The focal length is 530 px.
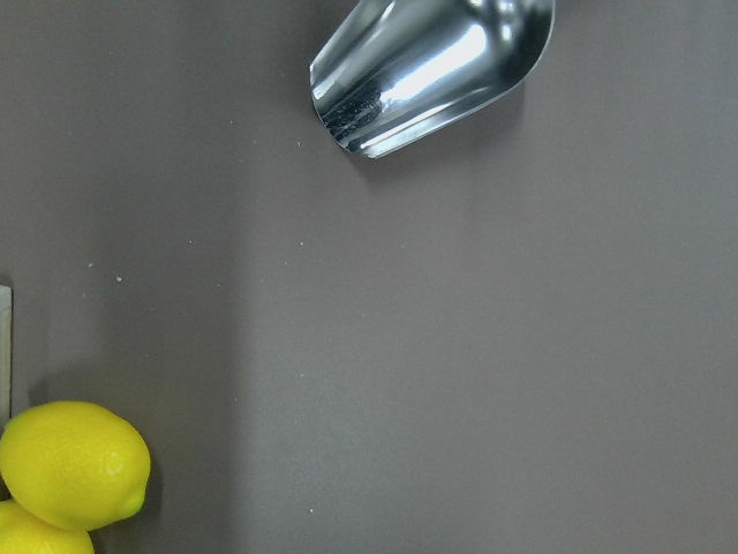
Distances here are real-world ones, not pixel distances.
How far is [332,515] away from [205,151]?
257 mm

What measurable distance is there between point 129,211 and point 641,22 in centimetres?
35.0

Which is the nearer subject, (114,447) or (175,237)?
(114,447)

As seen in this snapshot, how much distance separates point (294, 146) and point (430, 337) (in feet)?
0.504

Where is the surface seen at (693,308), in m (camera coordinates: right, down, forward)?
(0.220, 0.023, 0.363)

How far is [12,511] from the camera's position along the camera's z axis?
12.24 inches

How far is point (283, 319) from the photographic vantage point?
1.152ft

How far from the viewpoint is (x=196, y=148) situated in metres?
0.338

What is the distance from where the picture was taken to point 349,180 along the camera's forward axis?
344 mm

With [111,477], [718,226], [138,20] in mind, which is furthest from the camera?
[718,226]

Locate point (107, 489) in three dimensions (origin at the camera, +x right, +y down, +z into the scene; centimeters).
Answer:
(-14.8, 12.1, 30.1)

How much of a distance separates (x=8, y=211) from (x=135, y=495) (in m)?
0.194

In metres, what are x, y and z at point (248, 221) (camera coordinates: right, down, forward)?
(-0.079, -0.035, 0.344)

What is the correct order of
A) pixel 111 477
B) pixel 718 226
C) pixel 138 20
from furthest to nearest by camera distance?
pixel 718 226 → pixel 138 20 → pixel 111 477

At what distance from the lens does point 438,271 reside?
353 mm

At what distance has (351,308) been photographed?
1.156 ft

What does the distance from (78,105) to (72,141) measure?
0.023 meters

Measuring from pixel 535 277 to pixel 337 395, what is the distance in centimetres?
15.4

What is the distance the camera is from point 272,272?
1.141ft

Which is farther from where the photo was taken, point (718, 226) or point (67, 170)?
point (718, 226)

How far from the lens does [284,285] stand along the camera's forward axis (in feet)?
1.145

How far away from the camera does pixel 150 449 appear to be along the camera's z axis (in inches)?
13.99

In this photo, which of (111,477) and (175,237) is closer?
(111,477)
